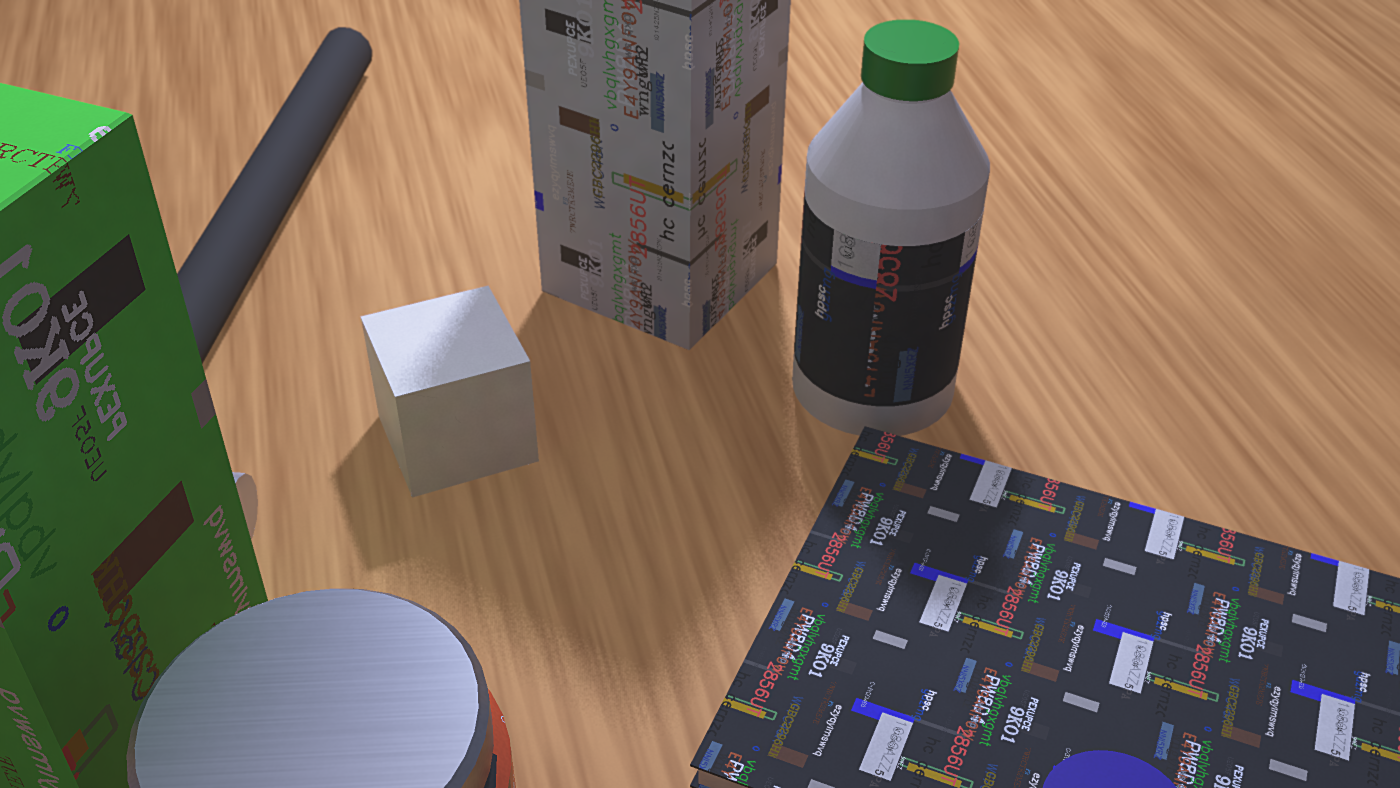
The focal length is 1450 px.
the bottle near 889,239 or the point at 190,623 nearer camera ... the point at 190,623
measured depth of the cube near 452,389 ... 47.9 cm
estimated depth of the point at 1038,720 ... 41.9 cm
